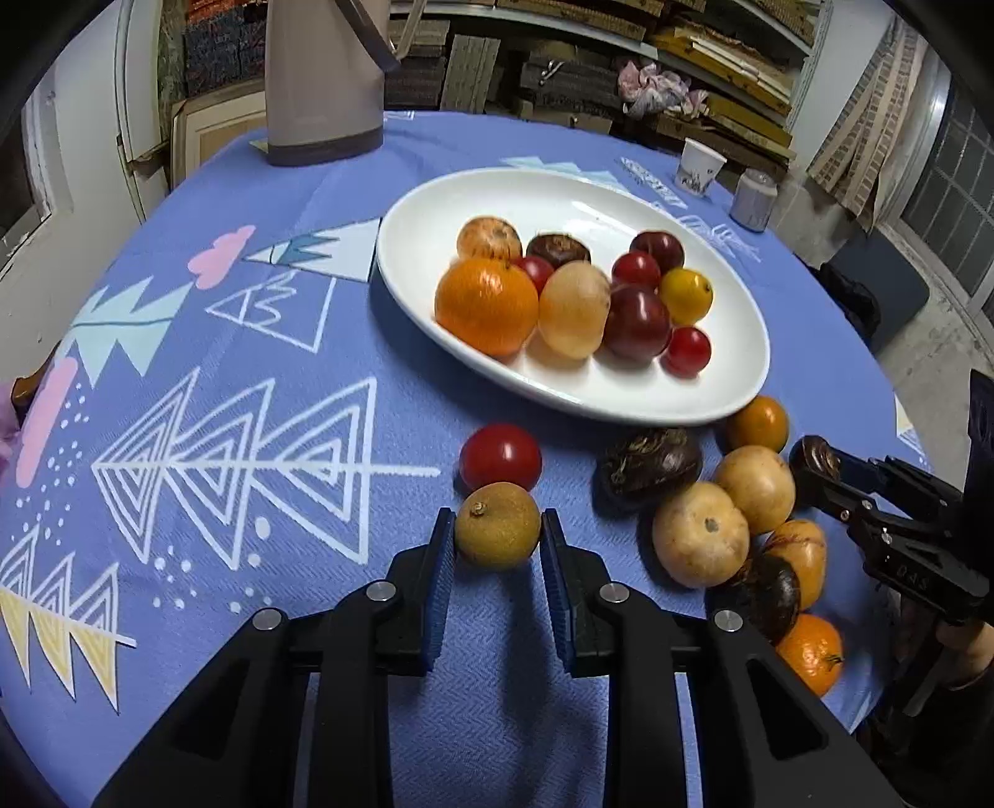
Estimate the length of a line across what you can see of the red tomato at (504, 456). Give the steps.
True size ≈ 3.1 cm
Edges: (459, 457), (541, 456)
Size in the image = sqrt((541 - 459)^2 + (457 - 456)^2) = 82 px
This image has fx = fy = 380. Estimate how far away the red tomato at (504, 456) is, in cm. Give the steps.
Depth = focal length * true size / size in the image = 380 * 3.1 / 82 = 14.4 cm
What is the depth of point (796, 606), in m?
0.102
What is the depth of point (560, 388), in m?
0.181
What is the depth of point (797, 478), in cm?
16.2
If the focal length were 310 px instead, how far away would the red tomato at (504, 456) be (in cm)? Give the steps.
Depth = focal length * true size / size in the image = 310 * 3.1 / 82 = 11.7 cm
